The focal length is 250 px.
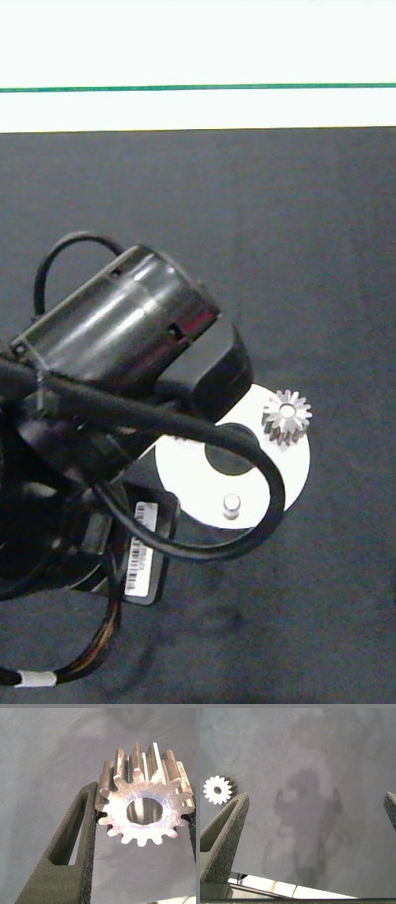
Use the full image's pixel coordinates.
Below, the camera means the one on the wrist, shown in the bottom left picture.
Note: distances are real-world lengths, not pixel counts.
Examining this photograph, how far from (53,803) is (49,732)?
65mm

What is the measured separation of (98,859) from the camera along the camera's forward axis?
0.874ft

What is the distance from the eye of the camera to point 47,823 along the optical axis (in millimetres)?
242

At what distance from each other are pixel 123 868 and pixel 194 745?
0.149m

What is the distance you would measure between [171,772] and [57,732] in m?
0.122

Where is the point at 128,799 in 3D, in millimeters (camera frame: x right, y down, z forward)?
(13, -3, 101)

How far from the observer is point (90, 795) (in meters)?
0.110

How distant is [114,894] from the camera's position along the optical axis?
0.296m

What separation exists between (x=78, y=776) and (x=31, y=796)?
4.6 centimetres

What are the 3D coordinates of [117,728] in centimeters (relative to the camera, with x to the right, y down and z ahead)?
(1.5, -6.0, 19.1)

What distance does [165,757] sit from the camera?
0.367 ft

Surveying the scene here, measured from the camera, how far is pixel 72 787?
22.0 cm

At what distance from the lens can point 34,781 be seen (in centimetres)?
21.8

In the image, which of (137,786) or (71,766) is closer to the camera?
(137,786)

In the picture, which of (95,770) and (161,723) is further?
(95,770)

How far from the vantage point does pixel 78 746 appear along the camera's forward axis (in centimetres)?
20.0

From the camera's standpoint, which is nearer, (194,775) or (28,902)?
(28,902)

